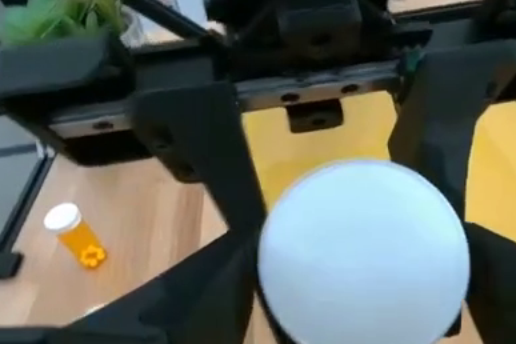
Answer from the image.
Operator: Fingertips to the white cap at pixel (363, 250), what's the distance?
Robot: 1.6 centimetres
